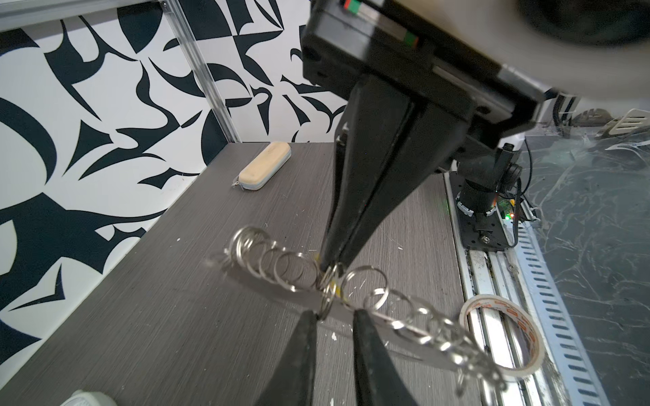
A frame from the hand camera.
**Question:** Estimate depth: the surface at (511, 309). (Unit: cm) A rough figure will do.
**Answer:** 32 cm

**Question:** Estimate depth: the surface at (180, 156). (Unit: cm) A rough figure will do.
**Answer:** 69 cm

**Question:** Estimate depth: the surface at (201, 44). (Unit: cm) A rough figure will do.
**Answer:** 69 cm

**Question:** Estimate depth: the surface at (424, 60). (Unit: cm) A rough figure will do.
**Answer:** 8 cm

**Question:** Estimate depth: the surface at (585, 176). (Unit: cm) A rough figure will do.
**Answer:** 48 cm

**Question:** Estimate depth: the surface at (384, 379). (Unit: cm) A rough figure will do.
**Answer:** 6 cm

